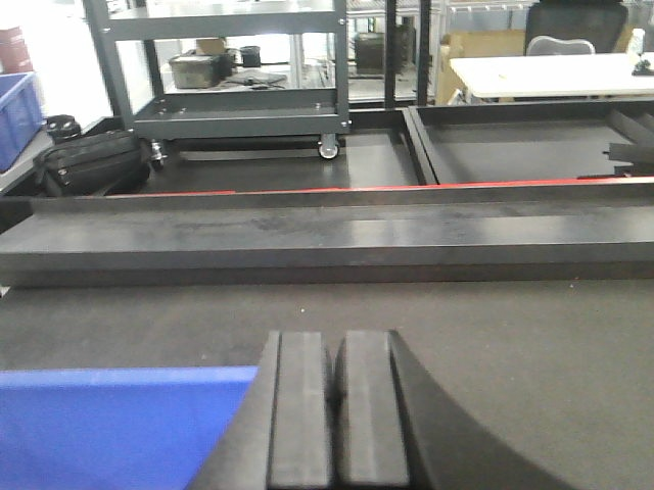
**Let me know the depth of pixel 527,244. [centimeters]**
85.6

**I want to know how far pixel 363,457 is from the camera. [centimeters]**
8.0

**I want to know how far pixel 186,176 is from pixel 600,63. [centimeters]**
212.0

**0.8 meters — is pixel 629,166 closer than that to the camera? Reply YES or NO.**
NO

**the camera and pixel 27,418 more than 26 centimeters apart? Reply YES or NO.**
YES

